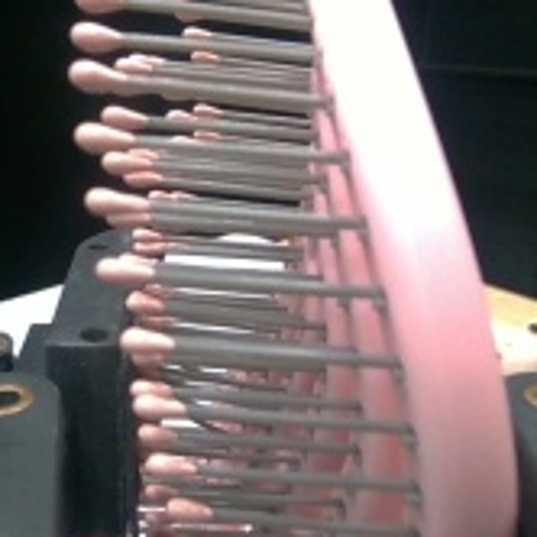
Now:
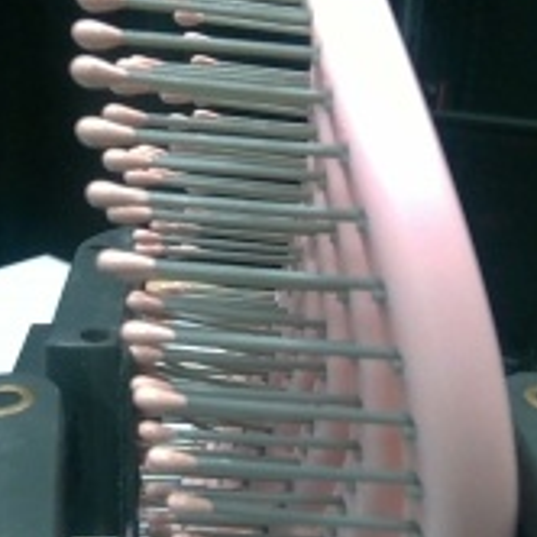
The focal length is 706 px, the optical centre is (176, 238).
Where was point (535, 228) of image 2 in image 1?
out of view
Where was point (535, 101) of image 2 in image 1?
out of view
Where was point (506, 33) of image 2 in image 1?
out of view
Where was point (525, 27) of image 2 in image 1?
out of view
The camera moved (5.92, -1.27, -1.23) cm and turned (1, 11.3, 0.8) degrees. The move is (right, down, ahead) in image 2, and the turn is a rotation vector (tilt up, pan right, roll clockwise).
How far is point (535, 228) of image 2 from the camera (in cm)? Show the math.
Same point in image 1: out of view, so can't triangulate
Depth by eye ~ 162.5 cm
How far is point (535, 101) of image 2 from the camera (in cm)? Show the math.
Same point in image 1: out of view, so can't triangulate
Depth by eye ~ 158.7 cm
